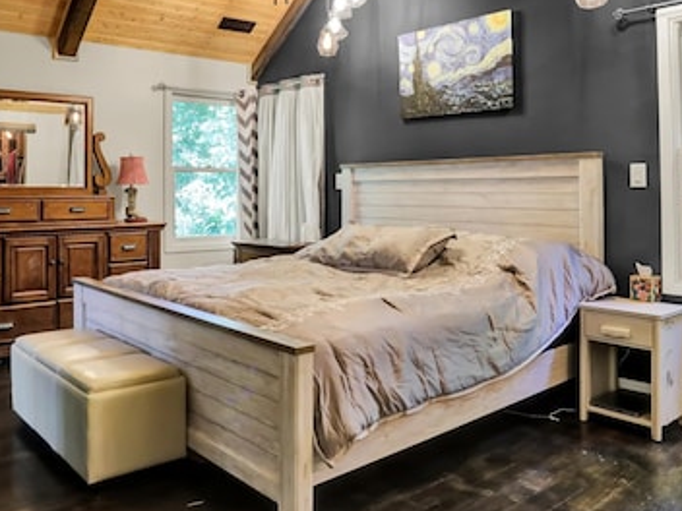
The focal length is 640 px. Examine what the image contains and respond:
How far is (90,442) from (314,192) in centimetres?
319

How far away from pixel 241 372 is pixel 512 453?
4.56 ft

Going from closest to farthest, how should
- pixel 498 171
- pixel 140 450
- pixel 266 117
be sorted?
pixel 140 450 → pixel 498 171 → pixel 266 117

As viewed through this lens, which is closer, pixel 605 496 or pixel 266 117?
pixel 605 496

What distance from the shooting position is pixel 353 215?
196 inches

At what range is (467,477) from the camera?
2781 mm

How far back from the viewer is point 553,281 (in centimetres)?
331

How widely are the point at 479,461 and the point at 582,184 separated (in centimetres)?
167

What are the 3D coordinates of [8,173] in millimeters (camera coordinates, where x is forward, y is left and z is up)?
(4557, 2485, 613)

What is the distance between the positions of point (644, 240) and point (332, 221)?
2447 mm

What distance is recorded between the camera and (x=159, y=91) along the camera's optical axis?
5.45 metres

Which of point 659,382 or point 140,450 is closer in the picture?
point 140,450

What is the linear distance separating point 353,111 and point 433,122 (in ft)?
2.67

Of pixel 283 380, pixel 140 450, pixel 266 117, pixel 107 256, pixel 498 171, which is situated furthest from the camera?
pixel 266 117

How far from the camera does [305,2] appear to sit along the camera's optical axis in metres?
5.47

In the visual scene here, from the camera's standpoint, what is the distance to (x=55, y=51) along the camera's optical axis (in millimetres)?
4800

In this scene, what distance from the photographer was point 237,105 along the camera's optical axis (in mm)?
5898

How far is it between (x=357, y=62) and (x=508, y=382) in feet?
9.51

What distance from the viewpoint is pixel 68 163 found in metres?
4.85

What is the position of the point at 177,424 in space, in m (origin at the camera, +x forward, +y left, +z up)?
(2.66, 0.68, -0.69)

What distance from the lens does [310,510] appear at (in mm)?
2214

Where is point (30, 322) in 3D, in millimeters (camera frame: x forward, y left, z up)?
(4386, 2190, -467)

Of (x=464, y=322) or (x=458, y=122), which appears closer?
(x=464, y=322)
